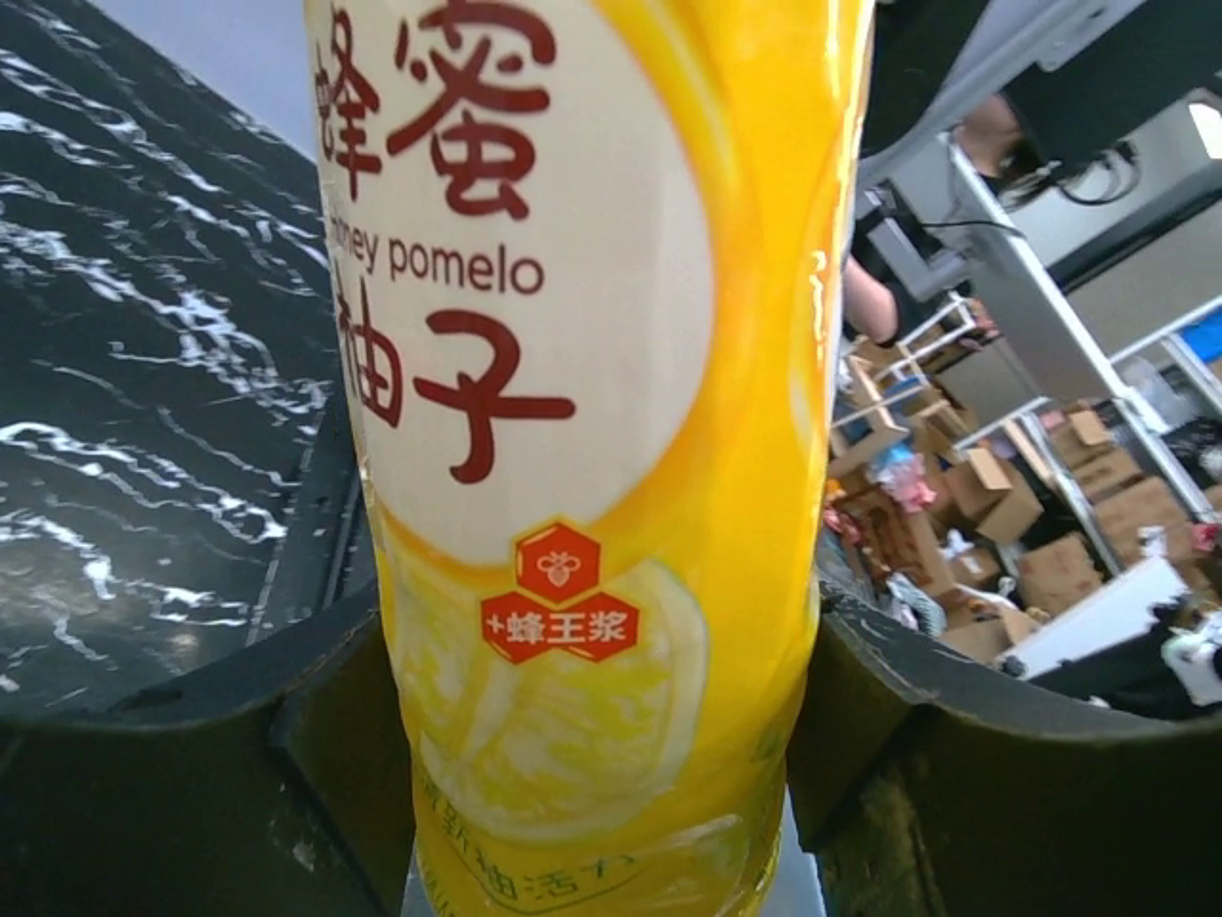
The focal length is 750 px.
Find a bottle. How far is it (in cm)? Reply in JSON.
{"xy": [587, 195], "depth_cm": 5.9}
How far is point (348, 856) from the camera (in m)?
0.087
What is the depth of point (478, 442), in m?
0.068
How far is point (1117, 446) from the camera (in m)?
3.658
